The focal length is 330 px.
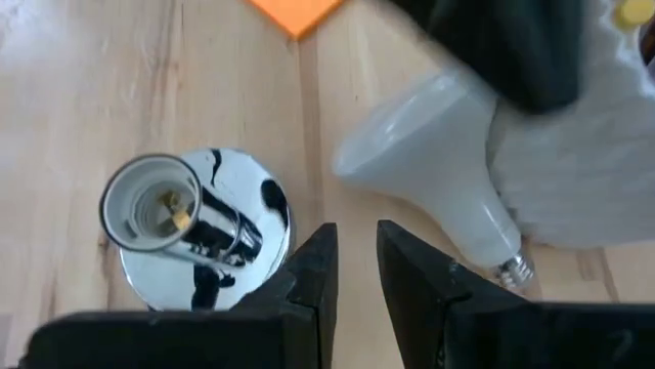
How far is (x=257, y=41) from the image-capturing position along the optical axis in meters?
0.246

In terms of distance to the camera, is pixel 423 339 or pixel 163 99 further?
pixel 163 99

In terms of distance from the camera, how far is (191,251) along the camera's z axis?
0.489 feet

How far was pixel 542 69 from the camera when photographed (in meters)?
0.071

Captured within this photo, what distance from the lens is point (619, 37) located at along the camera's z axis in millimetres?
96

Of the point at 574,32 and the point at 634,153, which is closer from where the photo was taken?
the point at 574,32

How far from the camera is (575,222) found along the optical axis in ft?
0.477

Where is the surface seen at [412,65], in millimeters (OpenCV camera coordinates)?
(61, -85, 237)

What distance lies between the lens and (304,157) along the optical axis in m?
0.218

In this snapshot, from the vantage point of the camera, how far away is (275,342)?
0.034 meters

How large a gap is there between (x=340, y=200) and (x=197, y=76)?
0.138 metres

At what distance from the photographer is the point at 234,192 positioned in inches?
7.73

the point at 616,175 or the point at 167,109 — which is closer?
the point at 616,175

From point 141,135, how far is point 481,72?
0.720ft

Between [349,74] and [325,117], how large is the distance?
38 millimetres

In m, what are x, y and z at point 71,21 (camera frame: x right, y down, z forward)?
(-0.199, -0.126, 0.255)

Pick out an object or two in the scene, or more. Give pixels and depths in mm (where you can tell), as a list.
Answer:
- white funnel-shaped lightbulb (435, 163)
- chrome lamp socket (164, 209): 148 mm

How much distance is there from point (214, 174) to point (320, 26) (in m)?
0.138
